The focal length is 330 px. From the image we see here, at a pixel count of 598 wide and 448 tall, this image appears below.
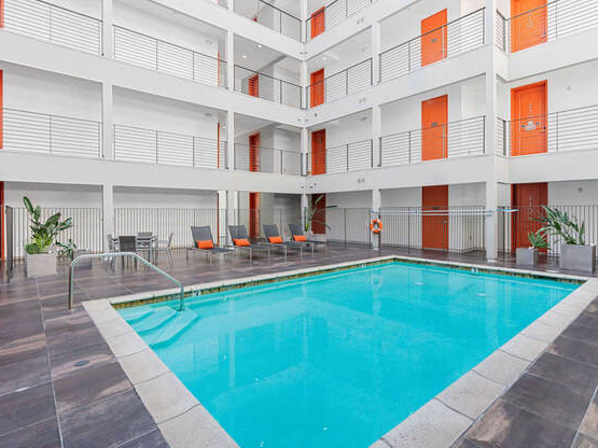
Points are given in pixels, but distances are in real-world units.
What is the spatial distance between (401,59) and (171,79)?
25.8 feet

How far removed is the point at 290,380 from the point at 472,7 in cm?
1230

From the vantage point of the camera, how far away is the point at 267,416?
259 cm

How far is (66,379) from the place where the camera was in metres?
2.67

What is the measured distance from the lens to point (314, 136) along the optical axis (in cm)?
1529

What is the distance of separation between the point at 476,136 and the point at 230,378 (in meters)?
10.0

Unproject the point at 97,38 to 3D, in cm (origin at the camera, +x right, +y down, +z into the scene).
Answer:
(-627, -581, 1052)

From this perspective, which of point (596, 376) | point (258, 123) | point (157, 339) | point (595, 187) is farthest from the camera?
point (258, 123)

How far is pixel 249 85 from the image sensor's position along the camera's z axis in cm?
1609

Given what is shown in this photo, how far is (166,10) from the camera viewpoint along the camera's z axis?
10.9 meters

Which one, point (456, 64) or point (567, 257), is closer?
point (567, 257)

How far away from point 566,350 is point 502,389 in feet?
3.81

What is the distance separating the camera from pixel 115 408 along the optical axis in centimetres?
226

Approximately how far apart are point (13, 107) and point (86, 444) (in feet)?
35.9

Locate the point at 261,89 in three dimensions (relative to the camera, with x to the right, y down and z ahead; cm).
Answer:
(-170, -615, 1513)

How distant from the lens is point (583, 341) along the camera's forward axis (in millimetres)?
3212

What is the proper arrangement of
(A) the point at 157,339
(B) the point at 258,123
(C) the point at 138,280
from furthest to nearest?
(B) the point at 258,123
(C) the point at 138,280
(A) the point at 157,339

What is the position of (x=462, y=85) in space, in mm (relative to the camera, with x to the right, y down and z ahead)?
(5064, -4268, 9923)

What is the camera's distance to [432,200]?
11.3 meters

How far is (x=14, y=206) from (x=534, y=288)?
13152mm

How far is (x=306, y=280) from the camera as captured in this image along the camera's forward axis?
23.4 feet

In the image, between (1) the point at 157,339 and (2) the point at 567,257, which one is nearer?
(1) the point at 157,339

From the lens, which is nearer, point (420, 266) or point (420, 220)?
point (420, 266)
